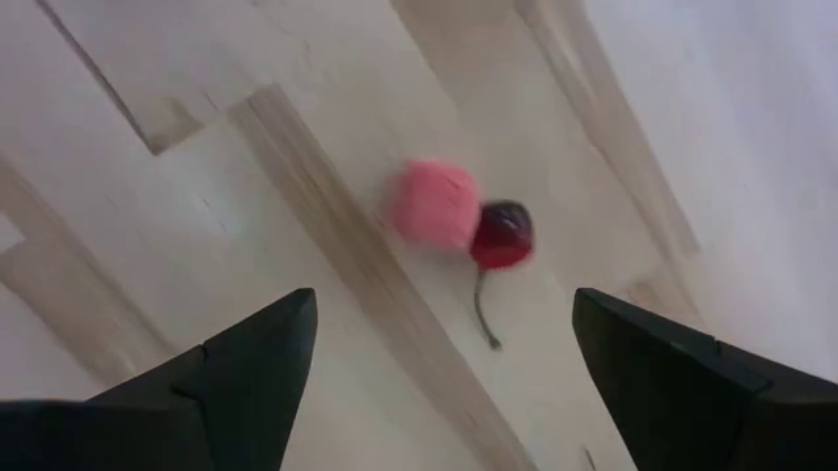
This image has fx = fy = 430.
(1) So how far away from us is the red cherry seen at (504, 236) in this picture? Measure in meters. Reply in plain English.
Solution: From the viewpoint of this photo, the red cherry seen at (504, 236) is 0.129 metres away.
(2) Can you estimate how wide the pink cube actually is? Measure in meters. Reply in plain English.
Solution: Measured across, the pink cube comes to 0.026 metres.
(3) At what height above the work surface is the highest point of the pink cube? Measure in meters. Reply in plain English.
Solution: The top of the pink cube is 0.023 metres above the work surface.
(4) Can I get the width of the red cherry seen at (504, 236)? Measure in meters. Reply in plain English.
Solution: The width across the red cherry seen at (504, 236) works out to 0.019 metres.
